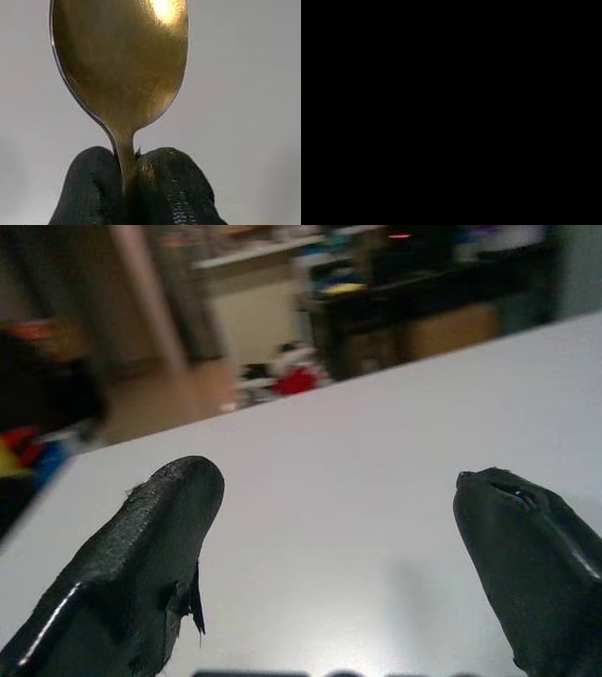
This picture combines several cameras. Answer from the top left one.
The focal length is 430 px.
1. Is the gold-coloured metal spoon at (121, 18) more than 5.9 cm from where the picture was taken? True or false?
True
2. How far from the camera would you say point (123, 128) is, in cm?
11.0 cm
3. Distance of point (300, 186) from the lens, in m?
0.250 m
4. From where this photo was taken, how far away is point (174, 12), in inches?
4.8 in
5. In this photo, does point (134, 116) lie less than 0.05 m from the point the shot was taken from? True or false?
False
